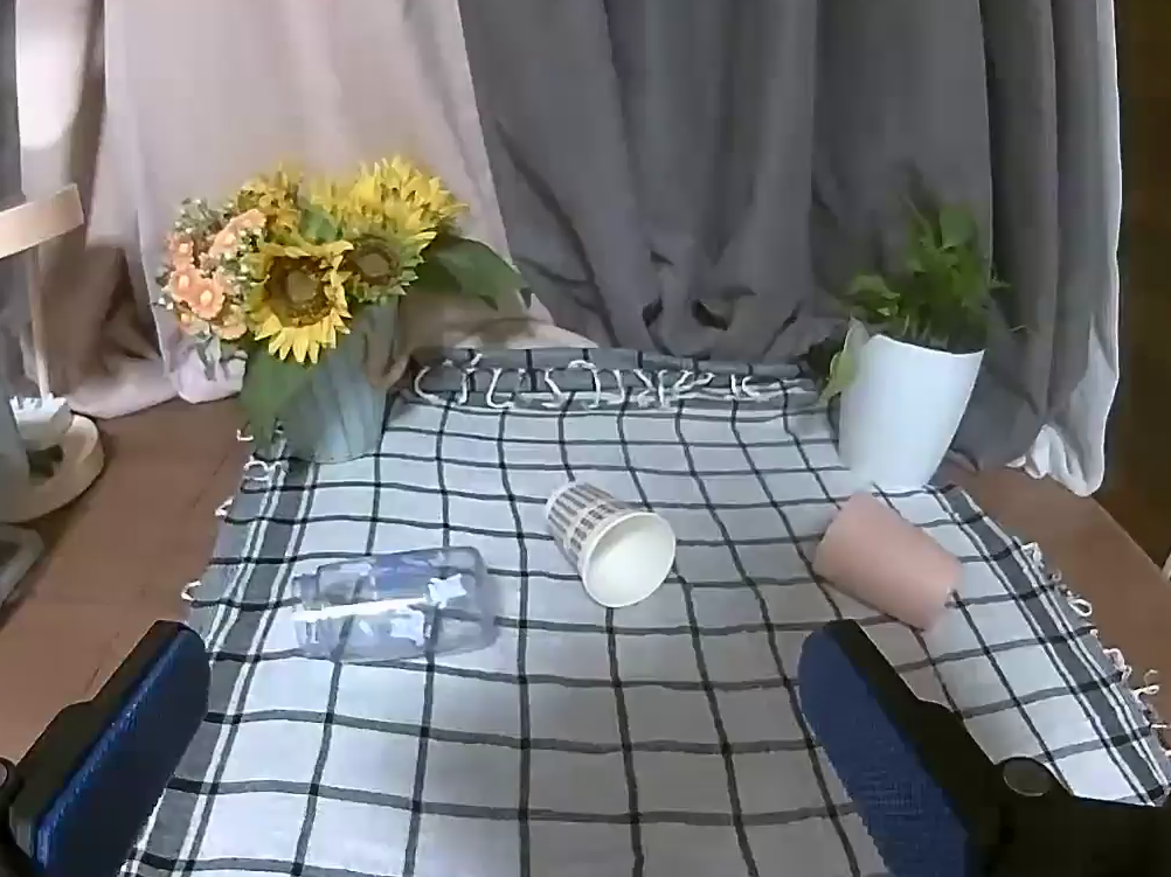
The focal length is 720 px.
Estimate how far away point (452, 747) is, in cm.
38.9
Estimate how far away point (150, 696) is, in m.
0.086
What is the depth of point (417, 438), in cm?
70.9
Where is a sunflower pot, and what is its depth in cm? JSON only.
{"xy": [333, 417], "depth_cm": 64.4}
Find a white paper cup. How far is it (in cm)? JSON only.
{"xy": [618, 544], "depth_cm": 48.8}
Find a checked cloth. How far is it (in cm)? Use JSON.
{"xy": [593, 828], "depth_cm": 33.8}
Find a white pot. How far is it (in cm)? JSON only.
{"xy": [905, 402], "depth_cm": 57.6}
